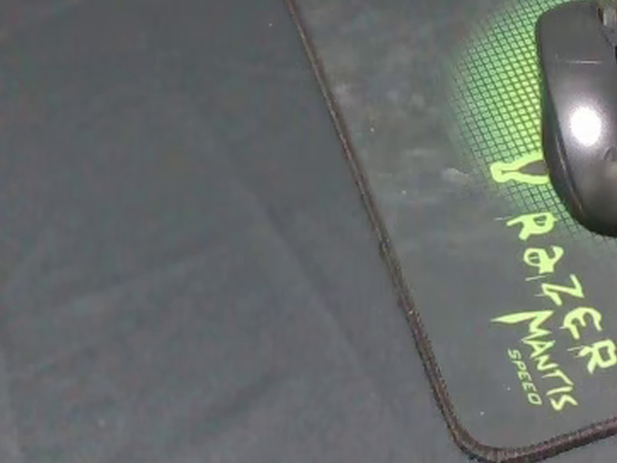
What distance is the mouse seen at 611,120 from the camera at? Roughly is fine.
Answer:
387 millimetres, roughly.
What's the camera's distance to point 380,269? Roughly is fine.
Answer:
Around 402 millimetres.
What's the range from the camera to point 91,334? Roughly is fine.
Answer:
400 millimetres, roughly.
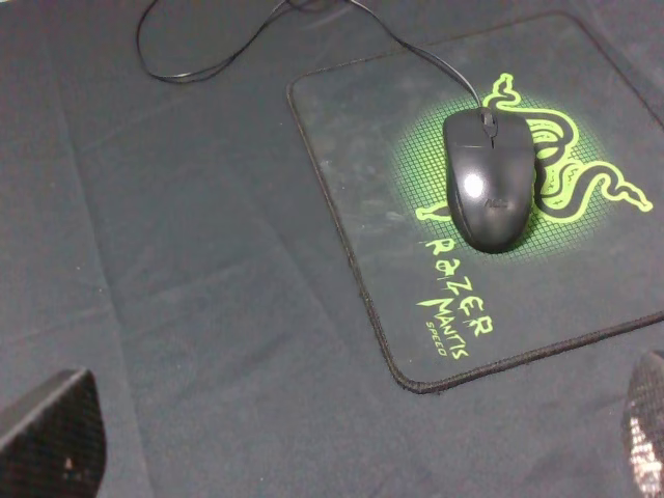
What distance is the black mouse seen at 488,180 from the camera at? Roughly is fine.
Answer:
393 millimetres, roughly.
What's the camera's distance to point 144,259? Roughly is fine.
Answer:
Around 417 millimetres.
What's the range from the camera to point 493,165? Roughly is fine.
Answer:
397 millimetres, roughly.
